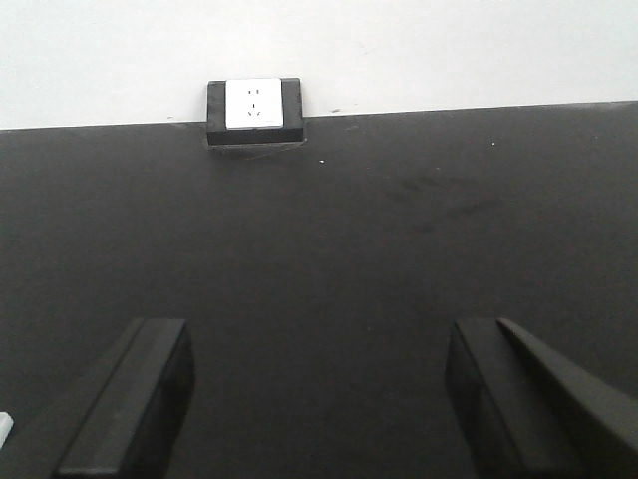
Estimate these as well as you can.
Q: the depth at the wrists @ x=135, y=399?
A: about 3.4 in
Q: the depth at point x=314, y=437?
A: about 14.8 in
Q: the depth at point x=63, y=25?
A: about 28.1 in
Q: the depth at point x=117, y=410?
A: about 3.3 in
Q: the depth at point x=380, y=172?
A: about 26.8 in
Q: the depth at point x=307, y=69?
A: about 30.6 in
